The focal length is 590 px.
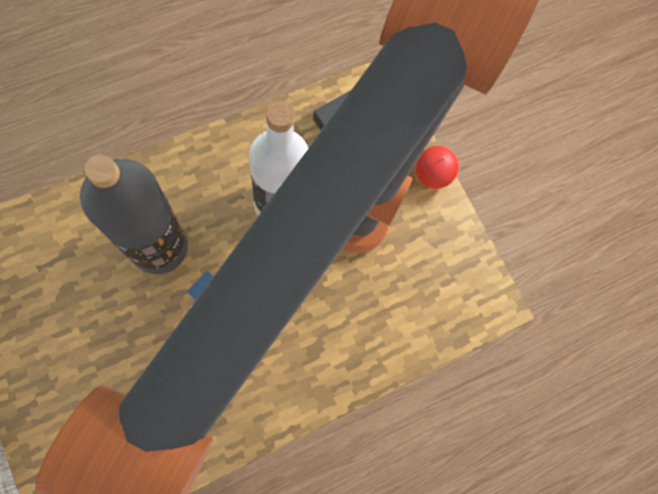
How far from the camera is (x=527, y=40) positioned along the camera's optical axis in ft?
6.01

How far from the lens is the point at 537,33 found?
1.84m

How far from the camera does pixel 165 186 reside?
3.006 feet

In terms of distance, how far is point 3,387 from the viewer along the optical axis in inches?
32.32

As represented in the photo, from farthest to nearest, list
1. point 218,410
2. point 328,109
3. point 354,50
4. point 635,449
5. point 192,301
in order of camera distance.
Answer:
point 354,50 → point 635,449 → point 328,109 → point 192,301 → point 218,410

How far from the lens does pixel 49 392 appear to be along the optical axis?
82.5 cm

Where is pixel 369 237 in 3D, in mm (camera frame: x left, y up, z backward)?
(-61, 15, -889)

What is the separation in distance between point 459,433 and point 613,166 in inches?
35.87

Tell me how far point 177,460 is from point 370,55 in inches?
63.56

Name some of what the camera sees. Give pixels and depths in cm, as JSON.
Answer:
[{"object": "bottle", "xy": [274, 154], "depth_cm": 69.8}]

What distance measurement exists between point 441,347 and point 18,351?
2.020 feet

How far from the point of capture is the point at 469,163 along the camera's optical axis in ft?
5.60

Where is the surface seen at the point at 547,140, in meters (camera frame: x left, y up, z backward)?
(-0.648, 0.317, -1.750)

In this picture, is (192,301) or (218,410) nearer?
(218,410)

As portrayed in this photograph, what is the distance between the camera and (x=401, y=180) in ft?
2.10

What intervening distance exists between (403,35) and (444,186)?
23.38 inches

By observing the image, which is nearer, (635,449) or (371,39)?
(635,449)

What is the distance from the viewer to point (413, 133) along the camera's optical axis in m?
0.35
